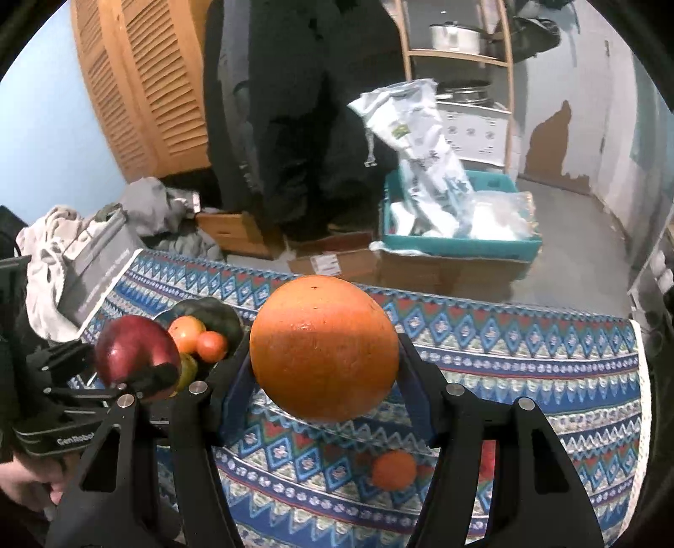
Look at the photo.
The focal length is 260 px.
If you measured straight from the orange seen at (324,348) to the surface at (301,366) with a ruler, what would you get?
1.1 centimeters
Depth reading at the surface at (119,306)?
46.4 centimeters
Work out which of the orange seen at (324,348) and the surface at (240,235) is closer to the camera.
the orange seen at (324,348)
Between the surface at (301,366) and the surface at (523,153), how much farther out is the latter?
100.5 centimeters
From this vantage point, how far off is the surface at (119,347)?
12.9 centimeters
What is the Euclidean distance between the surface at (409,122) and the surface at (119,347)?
57.6 centimeters
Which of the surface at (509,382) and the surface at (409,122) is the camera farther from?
the surface at (409,122)
